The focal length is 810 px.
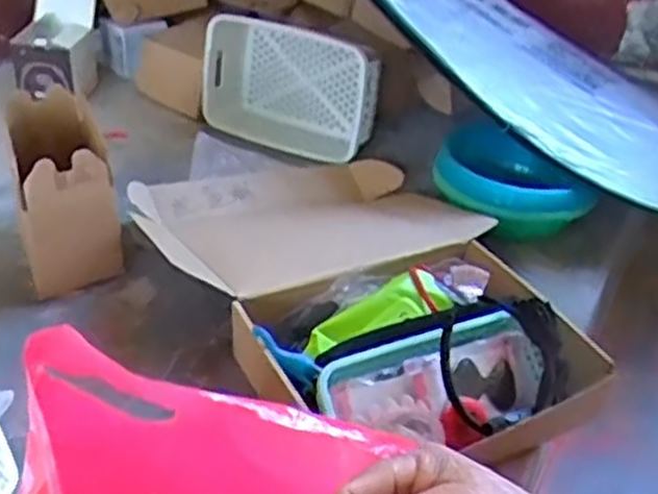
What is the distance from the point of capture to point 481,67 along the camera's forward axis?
1242 millimetres

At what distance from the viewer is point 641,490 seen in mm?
1193

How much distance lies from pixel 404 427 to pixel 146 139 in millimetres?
819

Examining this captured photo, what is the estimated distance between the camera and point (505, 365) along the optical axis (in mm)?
853

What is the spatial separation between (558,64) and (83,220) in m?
0.899

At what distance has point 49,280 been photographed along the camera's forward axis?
1.032 meters

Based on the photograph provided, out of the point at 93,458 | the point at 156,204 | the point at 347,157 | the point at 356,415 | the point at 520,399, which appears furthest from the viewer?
the point at 347,157

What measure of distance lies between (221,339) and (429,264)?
27.2 centimetres

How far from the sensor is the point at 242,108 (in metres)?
1.531

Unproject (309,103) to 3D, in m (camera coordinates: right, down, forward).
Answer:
(-0.035, -0.265, 1.514)

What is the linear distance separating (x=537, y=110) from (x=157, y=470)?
0.875 m

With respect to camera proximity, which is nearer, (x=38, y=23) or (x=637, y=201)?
(x=637, y=201)

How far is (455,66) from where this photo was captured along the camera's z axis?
1256 mm

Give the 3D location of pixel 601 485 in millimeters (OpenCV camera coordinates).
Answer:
(403, 353, 1191)

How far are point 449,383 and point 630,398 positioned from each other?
1.718 feet

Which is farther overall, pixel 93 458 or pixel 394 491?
pixel 93 458

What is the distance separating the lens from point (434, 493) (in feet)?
1.086

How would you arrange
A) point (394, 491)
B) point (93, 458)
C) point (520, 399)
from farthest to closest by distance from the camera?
point (520, 399) > point (93, 458) > point (394, 491)

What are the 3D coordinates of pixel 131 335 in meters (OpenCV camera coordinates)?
(-0.228, 0.102, 0.953)

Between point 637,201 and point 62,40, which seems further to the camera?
point 62,40

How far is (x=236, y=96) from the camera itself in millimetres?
1524

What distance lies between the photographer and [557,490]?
46.73 inches

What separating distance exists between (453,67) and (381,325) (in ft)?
1.738
